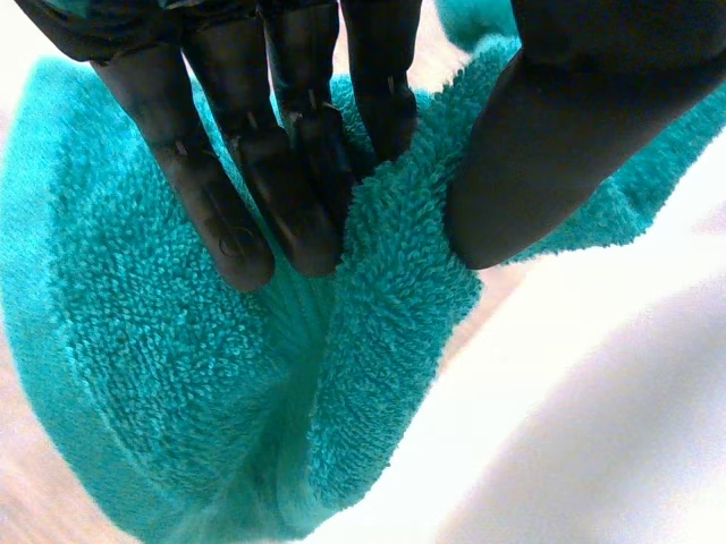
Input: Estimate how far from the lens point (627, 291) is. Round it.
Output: approximately 42 cm
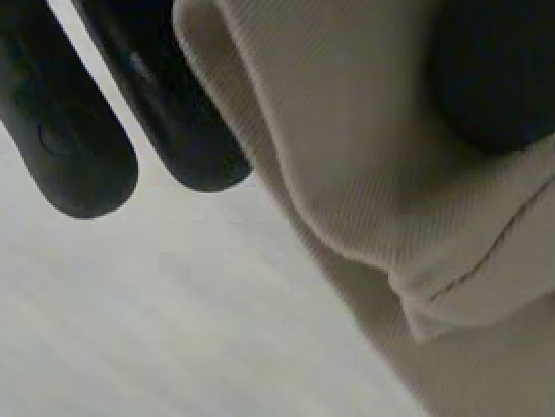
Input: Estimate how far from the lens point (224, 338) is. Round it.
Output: approximately 53 cm
